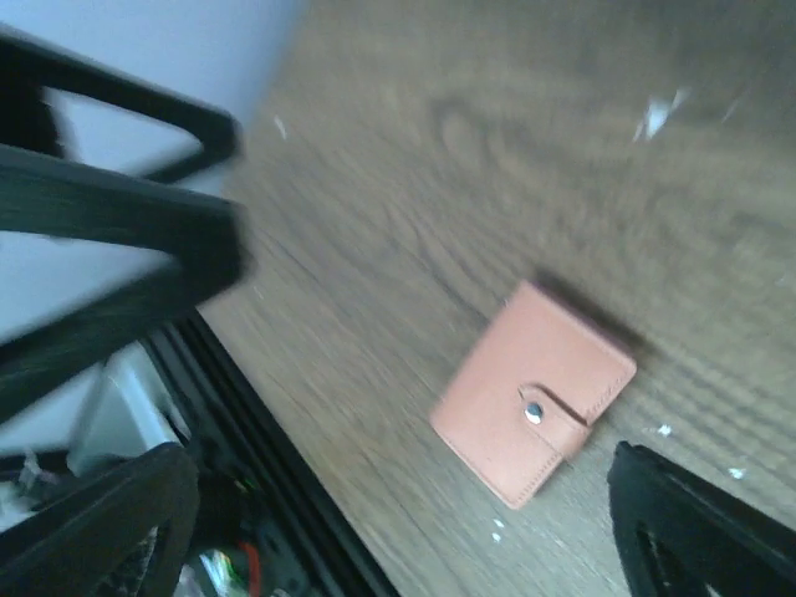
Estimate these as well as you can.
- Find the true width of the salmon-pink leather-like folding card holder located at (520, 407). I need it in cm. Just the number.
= 7.7
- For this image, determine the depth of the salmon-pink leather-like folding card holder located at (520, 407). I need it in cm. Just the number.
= 26.2
